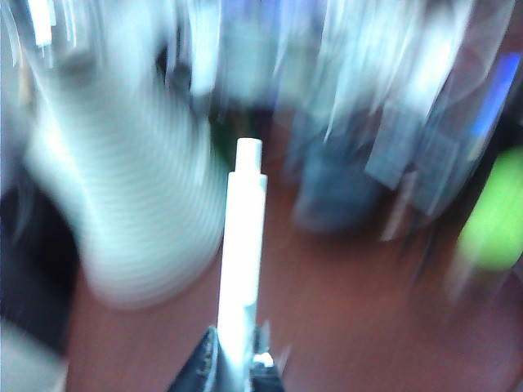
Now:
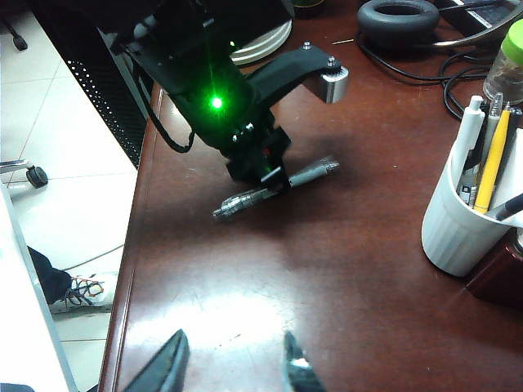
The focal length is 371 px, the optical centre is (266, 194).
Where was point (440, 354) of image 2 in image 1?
out of view
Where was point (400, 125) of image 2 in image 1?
[365, 350]
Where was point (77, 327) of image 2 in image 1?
out of view
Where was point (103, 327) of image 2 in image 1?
out of view
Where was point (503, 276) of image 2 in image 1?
out of view
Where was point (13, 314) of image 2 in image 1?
out of view
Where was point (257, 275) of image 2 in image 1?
out of view
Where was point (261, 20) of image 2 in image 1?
moved
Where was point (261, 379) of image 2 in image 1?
out of view
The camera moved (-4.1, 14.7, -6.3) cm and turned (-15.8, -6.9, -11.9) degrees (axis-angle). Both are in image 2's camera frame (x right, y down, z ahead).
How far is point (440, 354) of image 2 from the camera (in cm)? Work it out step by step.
Match in image 1: out of view, so can't triangulate
Estimated depth ≈ 29.7 cm
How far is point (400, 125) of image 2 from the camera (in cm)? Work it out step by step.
Match in image 1: (365, 350)
Lens distortion: small
With the camera's turn undone = (365, 350) rotated by (15.8, 6.9, 11.9) degrees = (381, 264)
Parallax in y = 264 - 125 = 139 px
Pixels from centre = 264 - 194 = 70 px
Depth = (focal length × move down - pixels from centre × move ahead) / parallax = (371 × 14.7 - 70 × (-6.3)) / 139 = (5453.7 - (-441)) / 139 = 5894.7 / 139 = 42.4 cm
